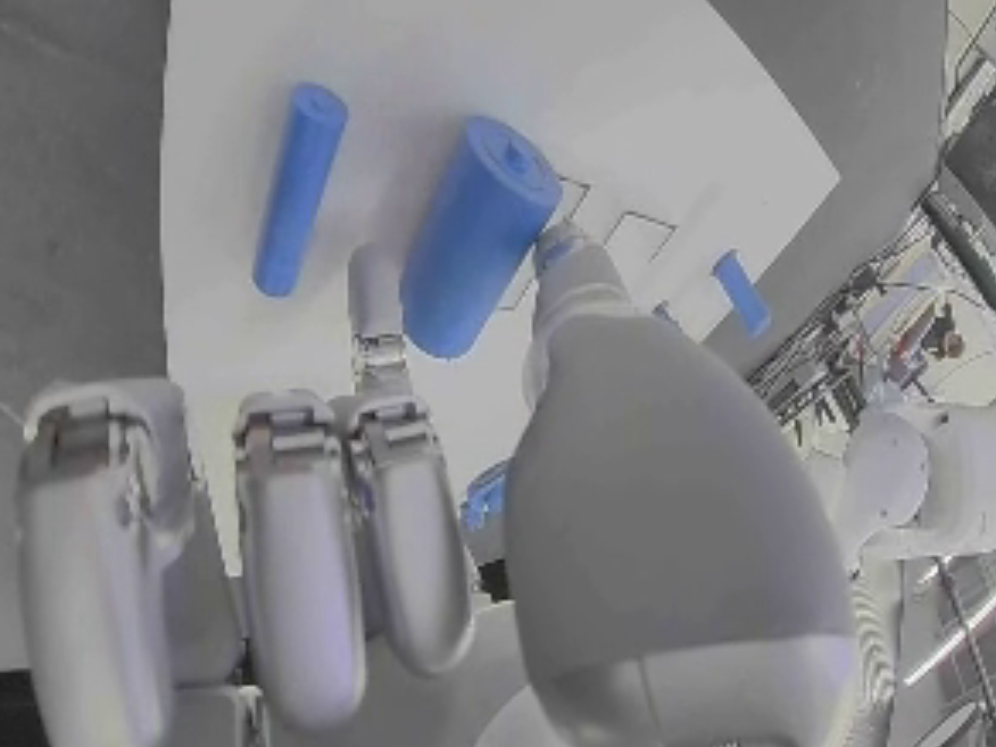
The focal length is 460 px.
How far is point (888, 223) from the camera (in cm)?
45.9
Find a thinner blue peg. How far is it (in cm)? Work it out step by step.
Position in the image: (298, 182)
Opposite edges: (279, 294), (322, 87)
Span in pixels = sqrt((322 - 279)**2 + (294 - 87)**2) = 211 px
Actual span ~ 5.0 cm
Depth = focal length * actual span / span in pixels = 460 * 5.0 / 211 = 10.9 cm
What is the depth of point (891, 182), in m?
0.36
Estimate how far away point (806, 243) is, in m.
0.35
